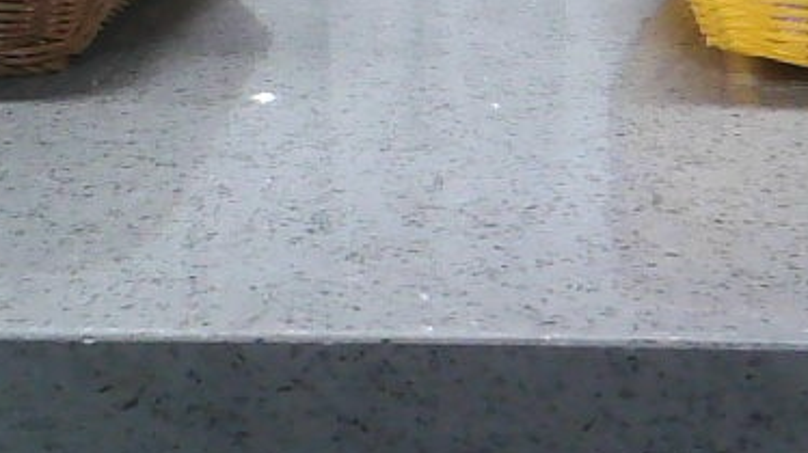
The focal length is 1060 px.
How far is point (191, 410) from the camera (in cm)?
25.9
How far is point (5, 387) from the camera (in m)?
0.257
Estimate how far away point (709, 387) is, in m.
0.253
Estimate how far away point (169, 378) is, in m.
0.255
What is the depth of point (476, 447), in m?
0.261
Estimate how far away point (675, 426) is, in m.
0.258
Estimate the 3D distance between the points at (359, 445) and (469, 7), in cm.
64.3
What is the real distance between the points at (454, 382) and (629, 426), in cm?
4.4
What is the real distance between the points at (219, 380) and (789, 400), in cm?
13.7
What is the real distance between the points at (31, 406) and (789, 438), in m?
0.185
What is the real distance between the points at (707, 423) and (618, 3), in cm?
64.6
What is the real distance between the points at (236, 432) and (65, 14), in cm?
20.9
